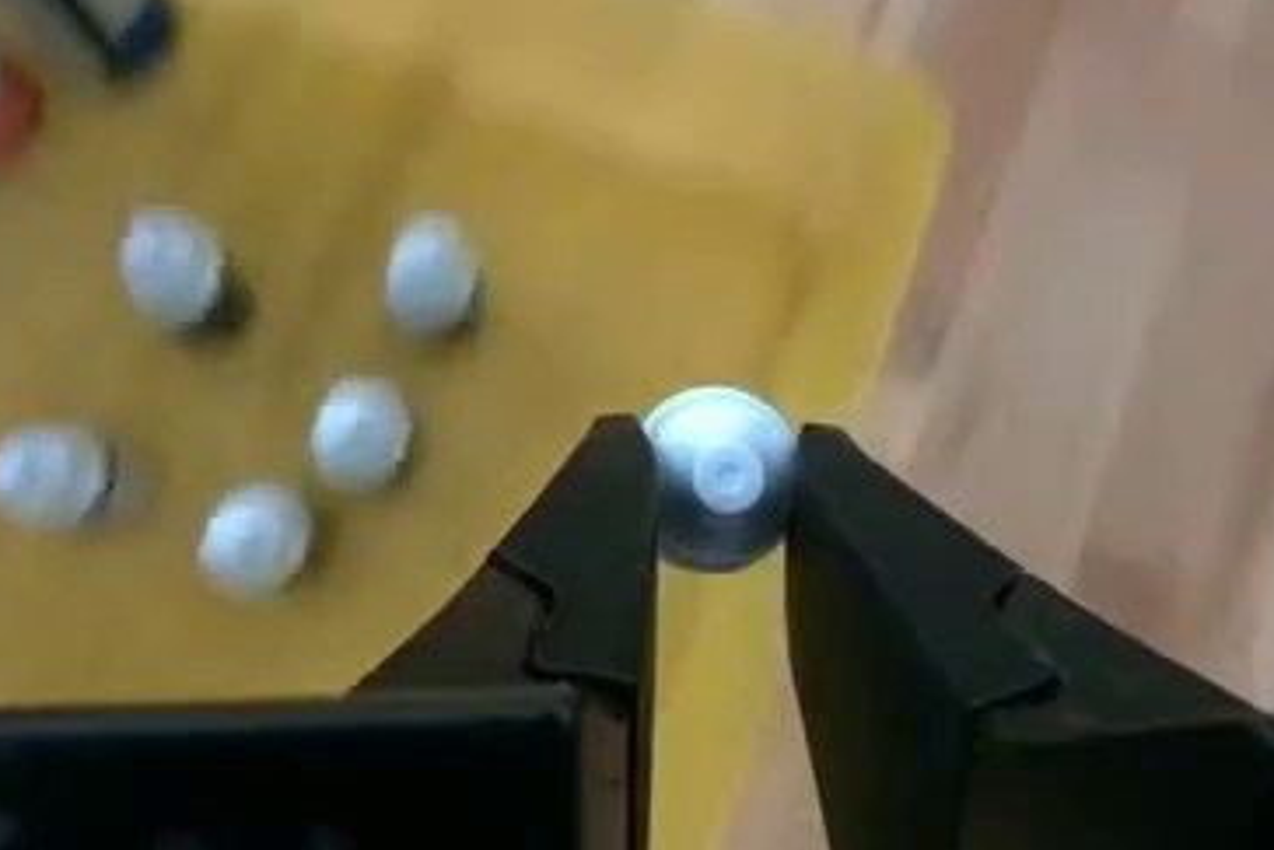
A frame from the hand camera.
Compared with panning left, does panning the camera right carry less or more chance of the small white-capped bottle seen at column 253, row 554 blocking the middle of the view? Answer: less
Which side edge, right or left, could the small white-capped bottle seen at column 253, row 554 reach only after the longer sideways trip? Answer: right
